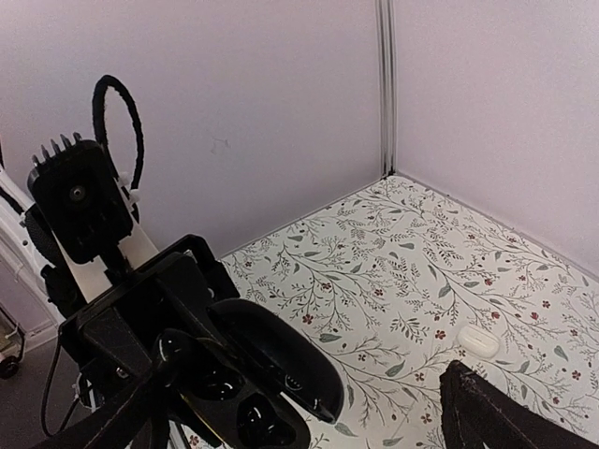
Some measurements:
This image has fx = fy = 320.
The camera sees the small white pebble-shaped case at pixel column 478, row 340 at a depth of 0.380 metres.
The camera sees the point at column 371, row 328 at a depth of 0.456 metres.
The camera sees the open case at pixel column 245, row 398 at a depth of 0.088 metres.
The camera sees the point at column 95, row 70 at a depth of 0.402 metres.
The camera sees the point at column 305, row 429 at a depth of 0.083 metres.
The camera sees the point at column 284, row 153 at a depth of 0.688 metres.
